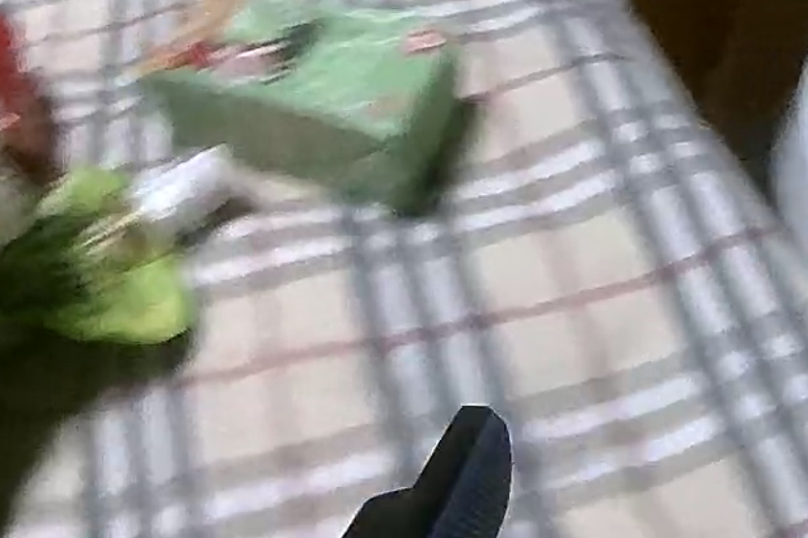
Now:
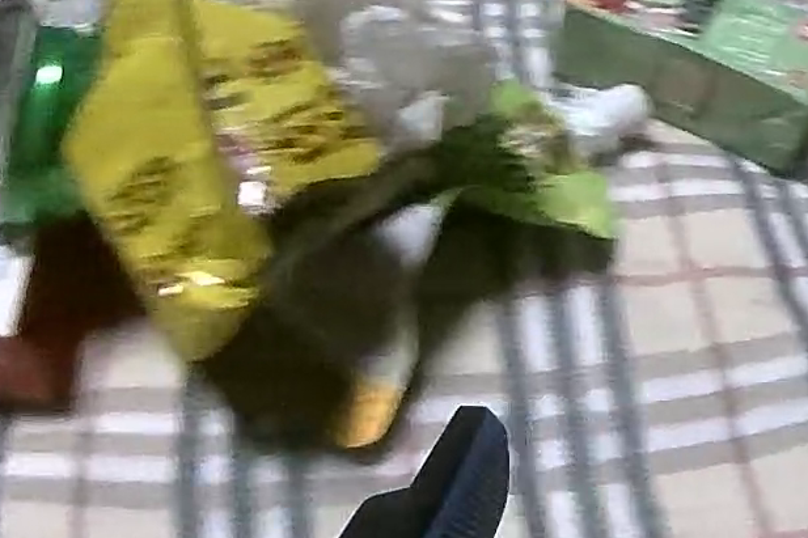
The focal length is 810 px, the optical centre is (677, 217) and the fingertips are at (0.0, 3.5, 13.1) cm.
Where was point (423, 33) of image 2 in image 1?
out of view
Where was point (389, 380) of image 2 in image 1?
out of view
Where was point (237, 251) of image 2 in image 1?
out of view
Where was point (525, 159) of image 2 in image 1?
[92, 260]
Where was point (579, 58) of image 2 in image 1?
[189, 120]
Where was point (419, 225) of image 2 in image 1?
out of view
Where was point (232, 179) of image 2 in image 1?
out of view
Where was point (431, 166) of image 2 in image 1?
out of view
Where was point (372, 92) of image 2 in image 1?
out of view
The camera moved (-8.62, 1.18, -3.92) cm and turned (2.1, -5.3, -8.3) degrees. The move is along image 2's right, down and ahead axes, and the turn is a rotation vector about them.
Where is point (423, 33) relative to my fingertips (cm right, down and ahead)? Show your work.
Match in image 1: out of view, so can't triangulate
Depth ≈ 15.9 cm
Right of the camera ≈ -5.3 cm
Down from the camera ≈ -3.8 cm
Offset = (right, down, depth) - fingertips = (-5.3, -3.8, 15.9) - (0.0, 3.5, 13.1) = (-5.3, -7.3, 2.8) cm
Is that point where the fingertips would close? no
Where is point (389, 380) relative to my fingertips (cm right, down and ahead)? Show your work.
Match in image 1: out of view, so can't triangulate
Depth ≈ 16.3 cm
Right of the camera ≈ -6.2 cm
Down from the camera ≈ 3.5 cm
Offset = (right, down, depth) - fingertips = (-6.2, 3.5, 16.3) - (0.0, 3.5, 13.1) = (-6.2, 0.0, 3.2) cm
Is that point where the fingertips would close? no
